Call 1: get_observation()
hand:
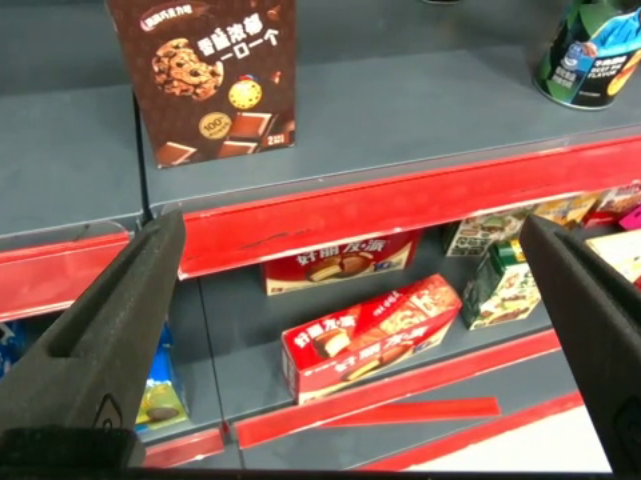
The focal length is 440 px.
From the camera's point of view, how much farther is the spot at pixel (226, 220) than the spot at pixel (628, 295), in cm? 18.9 cm
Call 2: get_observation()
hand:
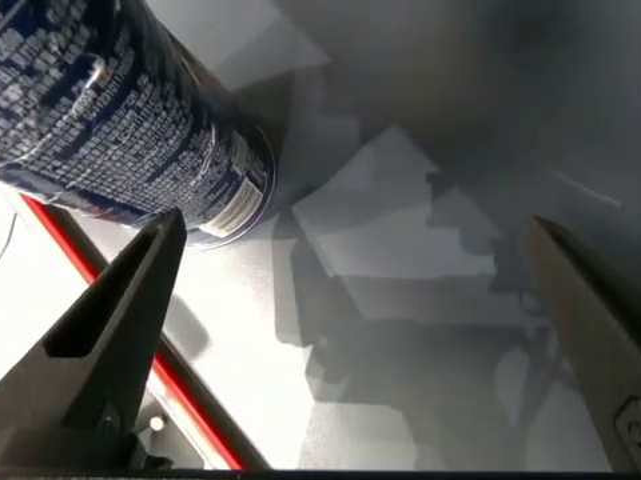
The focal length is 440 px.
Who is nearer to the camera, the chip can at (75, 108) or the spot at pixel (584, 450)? The chip can at (75, 108)
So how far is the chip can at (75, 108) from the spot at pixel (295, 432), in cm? 15.3 cm
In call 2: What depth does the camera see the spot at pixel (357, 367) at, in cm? 18.9 cm
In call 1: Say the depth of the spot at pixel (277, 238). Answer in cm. 29.6 cm
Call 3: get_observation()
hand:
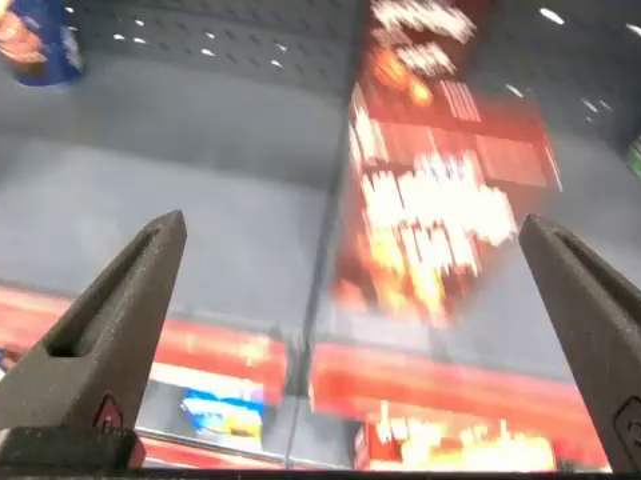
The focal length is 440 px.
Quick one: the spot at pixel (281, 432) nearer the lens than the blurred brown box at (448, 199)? No
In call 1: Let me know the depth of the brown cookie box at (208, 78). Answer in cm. 25.1 cm
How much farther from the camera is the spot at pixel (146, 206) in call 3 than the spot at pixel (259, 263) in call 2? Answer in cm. 15.5 cm
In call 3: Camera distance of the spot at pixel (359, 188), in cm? 23.5 cm
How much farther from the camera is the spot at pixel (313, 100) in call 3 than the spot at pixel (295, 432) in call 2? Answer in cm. 27.5 cm
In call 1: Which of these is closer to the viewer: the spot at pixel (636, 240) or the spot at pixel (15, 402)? The spot at pixel (15, 402)
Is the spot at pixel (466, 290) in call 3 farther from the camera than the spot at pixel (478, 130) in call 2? Yes
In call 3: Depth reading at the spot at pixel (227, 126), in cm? 42.3 cm
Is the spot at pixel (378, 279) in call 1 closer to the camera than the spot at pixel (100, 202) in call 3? No
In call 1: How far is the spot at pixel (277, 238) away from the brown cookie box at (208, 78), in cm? 10.8 cm
